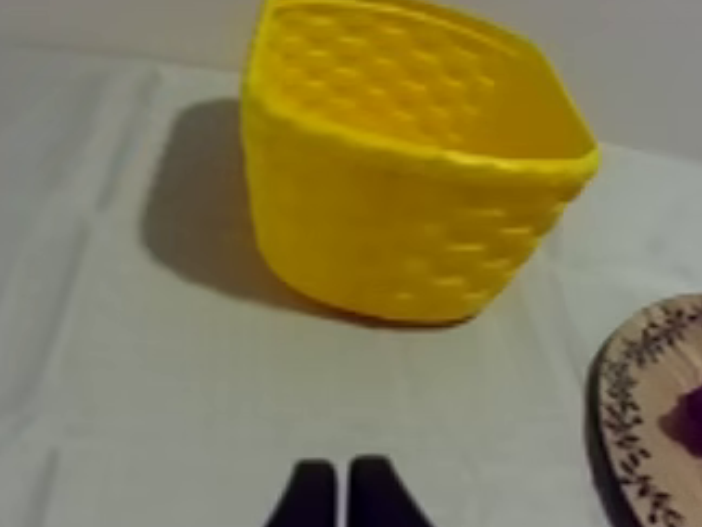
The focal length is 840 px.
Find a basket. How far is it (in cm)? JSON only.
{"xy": [414, 152], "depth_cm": 37.4}
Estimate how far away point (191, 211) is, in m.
0.505
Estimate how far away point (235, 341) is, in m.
0.422
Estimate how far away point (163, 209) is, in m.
0.501
